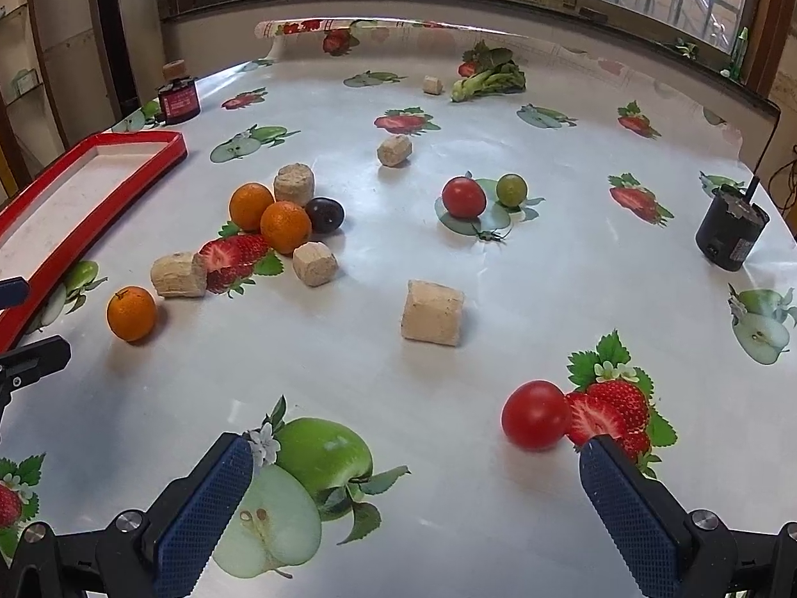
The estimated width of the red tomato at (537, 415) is 3 cm.
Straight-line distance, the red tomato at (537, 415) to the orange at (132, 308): 23 cm.
